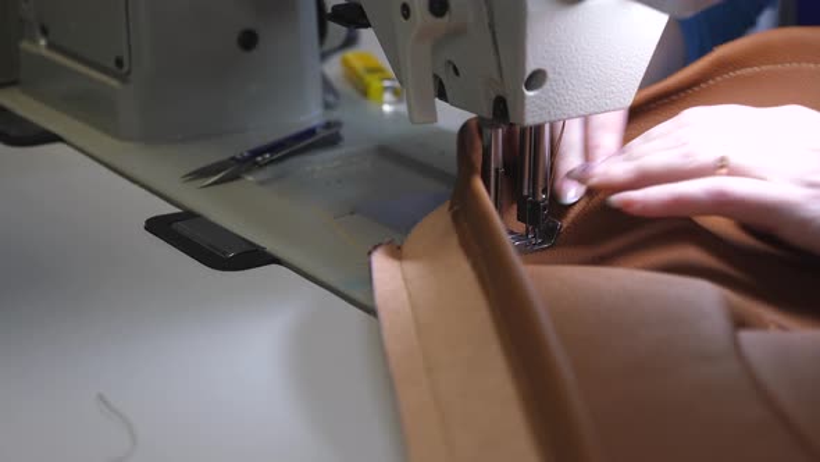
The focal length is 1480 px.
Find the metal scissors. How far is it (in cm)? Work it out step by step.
Position in the image: (266, 155)
Edges: (184, 180), (341, 127)
Size in pixels = √((341 − 184)² + (180 − 127)²) = 166 px
True size ≈ 10.4 cm
Depth = focal length × true size ÷ size in pixels = 1480 × 10.4 ÷ 166 = 92.7 cm
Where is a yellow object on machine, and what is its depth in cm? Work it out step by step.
Position in the image: (371, 77)
Edges: (343, 54), (399, 100)
Size in pixels = √((399 − 343)² + (100 − 54)²) = 72 px
True size ≈ 5.4 cm
Depth = focal length × true size ÷ size in pixels = 1480 × 5.4 ÷ 72 = 111.0 cm
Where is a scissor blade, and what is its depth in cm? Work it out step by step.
Position in the image: (209, 170)
Edges: (182, 178), (235, 162)
Size in pixels = √((235 − 182)² + (178 − 162)²) = 55 px
True size ≈ 3.4 cm
Depth = focal length × true size ÷ size in pixels = 1480 × 3.4 ÷ 55 = 91.5 cm
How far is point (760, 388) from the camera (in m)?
0.607
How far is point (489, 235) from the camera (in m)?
0.687
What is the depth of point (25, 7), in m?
1.064
